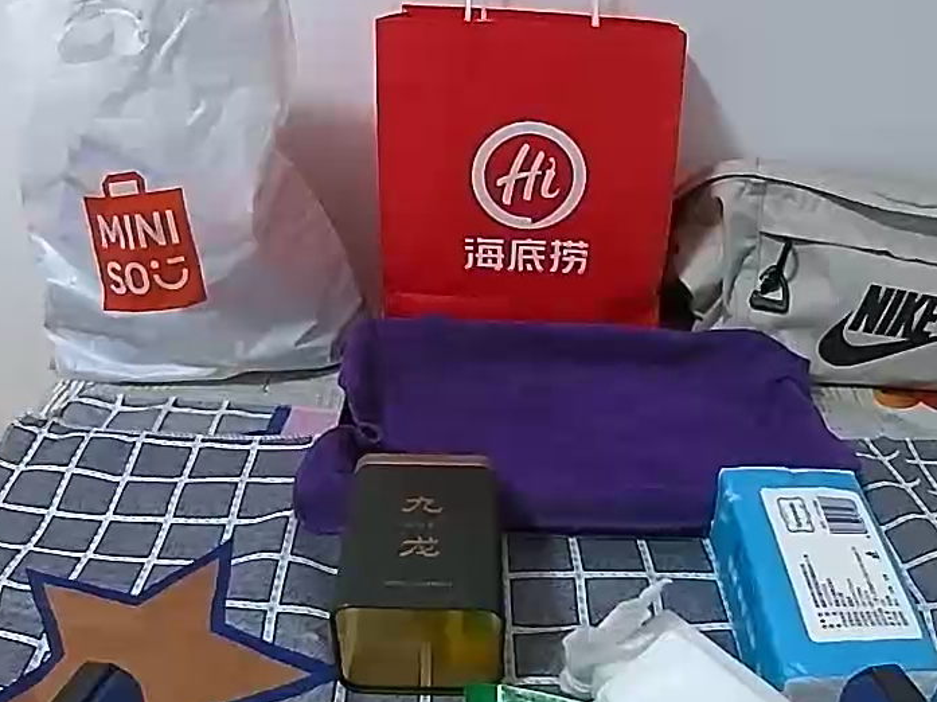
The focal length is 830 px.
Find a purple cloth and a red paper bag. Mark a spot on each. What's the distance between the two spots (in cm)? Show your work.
Purple cloth: at (600, 426), depth ≈ 59.6 cm
Red paper bag: at (524, 129), depth ≈ 57.7 cm
Difference in the image plane ≈ 22.4 cm
Depth difference = 59.6 - 57.7 = 1.9 cm
Distance = sqrt(difference in the image plane^2 + depth difference^2) = sqrt(22.4^2 + 1.9^2) = 22.5 cm
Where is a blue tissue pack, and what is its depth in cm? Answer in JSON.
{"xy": [816, 596], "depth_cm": 38.3}
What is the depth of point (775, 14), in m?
0.638
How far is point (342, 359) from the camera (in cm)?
59.9
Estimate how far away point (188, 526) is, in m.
0.487
